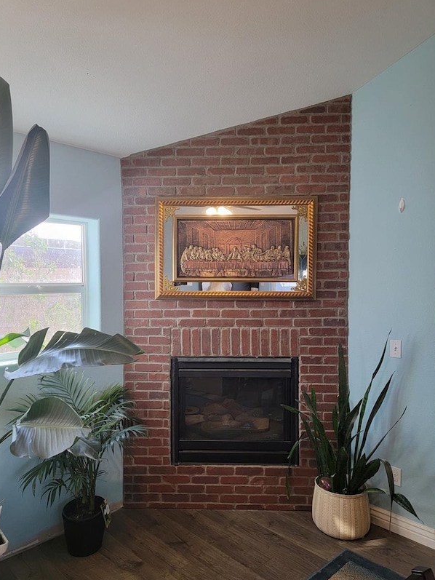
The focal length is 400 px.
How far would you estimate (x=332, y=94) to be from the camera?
2542 millimetres

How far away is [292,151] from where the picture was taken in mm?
2663

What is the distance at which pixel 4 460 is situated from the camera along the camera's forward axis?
2.20 metres

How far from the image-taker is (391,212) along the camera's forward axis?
7.90 feet

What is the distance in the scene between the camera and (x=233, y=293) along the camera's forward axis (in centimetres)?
267

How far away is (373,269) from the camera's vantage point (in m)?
2.51

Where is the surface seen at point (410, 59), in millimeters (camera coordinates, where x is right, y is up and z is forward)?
(1069, 1277, 2239)

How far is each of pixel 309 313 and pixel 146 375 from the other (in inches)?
46.9

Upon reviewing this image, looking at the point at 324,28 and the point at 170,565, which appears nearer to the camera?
the point at 324,28

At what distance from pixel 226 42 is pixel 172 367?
6.30 feet

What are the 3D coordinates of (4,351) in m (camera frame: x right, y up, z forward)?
(-1.27, -0.36, 2.34)

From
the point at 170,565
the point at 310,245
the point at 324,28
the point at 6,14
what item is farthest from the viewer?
the point at 310,245

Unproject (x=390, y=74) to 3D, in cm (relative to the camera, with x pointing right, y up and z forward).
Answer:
(101, 126, 236)

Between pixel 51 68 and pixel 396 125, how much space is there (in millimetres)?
1894

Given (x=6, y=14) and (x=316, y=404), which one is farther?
(x=316, y=404)

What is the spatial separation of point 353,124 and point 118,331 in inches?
82.2

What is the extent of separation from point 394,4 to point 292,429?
7.90 feet

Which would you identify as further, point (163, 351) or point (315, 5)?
point (163, 351)

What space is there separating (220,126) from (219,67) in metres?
0.68

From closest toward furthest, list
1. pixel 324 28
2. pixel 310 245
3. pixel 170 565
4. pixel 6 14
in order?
1. pixel 6 14
2. pixel 324 28
3. pixel 170 565
4. pixel 310 245

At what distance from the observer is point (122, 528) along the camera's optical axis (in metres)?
2.48

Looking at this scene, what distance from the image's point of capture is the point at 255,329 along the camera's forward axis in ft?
8.82

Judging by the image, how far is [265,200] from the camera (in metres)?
2.65
